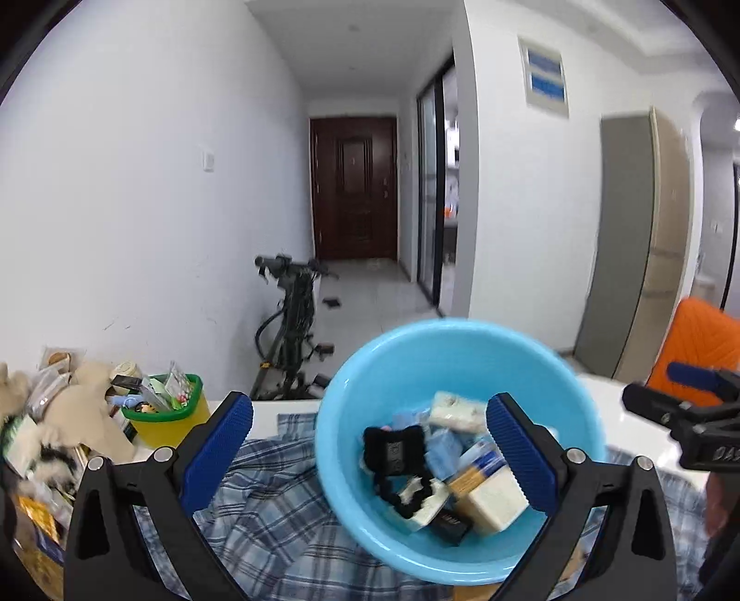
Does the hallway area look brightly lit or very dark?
It looks fairly bright, with light falling on the white walls and floor.
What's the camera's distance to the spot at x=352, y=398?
Around 0.282 m
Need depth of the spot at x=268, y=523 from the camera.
Around 0.254 m
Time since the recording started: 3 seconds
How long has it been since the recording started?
It has been 3 seconds since the recording started.
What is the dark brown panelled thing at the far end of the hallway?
It is a closed door.
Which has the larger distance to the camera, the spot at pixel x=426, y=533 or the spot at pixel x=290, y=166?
The spot at pixel x=290, y=166
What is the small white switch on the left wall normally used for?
A wall switch like that is normally used to turn lights on and off.
